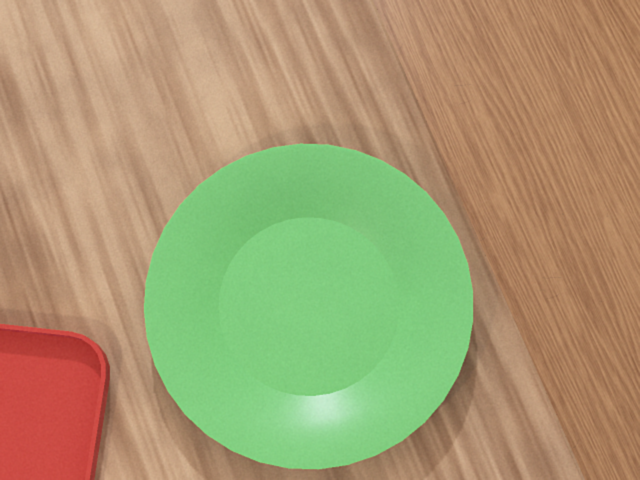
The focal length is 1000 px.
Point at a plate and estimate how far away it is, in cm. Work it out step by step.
Pixel: (308, 306)
Edge pixels: (144, 306), (472, 306)
Size in pixels = 472 - 144 = 328 px
Actual size ~ 16.2 cm
Distance = focal length * actual size / size in pixels = 1000 * 16.2 / 328 = 49.4 cm
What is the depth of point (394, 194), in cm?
51.1
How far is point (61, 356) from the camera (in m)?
0.502
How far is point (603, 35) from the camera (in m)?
1.522
